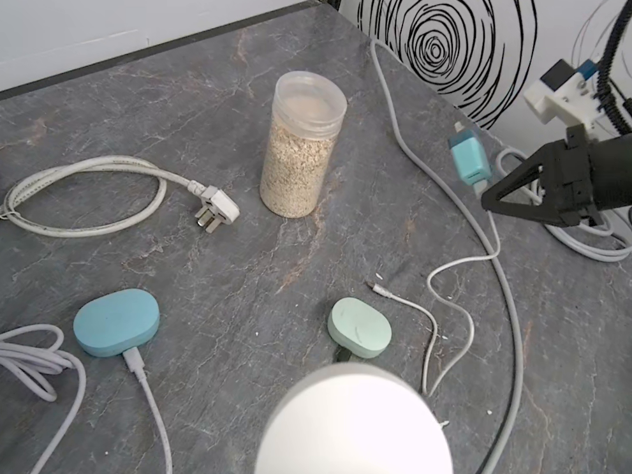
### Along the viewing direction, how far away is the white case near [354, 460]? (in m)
0.078 m

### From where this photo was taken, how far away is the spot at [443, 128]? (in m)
0.626 m

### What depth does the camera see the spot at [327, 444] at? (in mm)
79 mm

